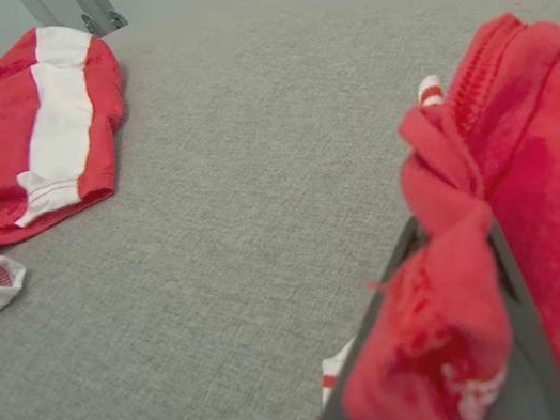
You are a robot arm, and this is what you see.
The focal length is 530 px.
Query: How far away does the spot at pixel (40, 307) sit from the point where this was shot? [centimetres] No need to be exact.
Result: about 28 cm
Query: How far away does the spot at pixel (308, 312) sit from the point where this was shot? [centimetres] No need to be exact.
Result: about 19 cm
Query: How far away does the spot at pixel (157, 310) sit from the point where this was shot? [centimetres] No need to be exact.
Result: about 23 cm
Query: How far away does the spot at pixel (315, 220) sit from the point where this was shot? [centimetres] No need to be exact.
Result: about 22 cm
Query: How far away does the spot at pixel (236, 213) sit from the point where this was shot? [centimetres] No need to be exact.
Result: about 25 cm
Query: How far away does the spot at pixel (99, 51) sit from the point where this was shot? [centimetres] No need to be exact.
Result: about 44 cm
